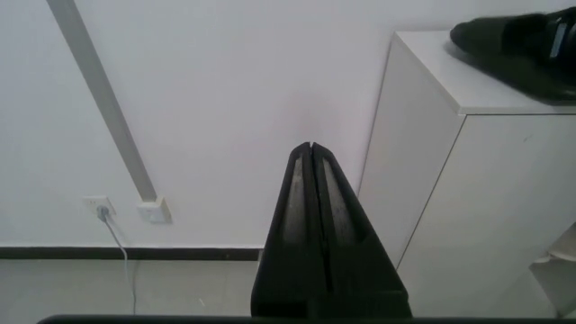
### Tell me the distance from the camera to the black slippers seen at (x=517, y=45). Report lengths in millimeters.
365 millimeters

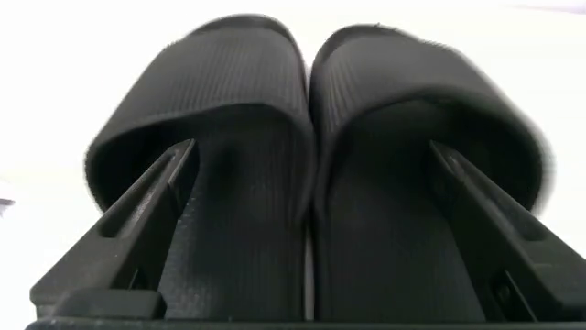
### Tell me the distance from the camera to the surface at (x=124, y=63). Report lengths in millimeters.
247 millimeters

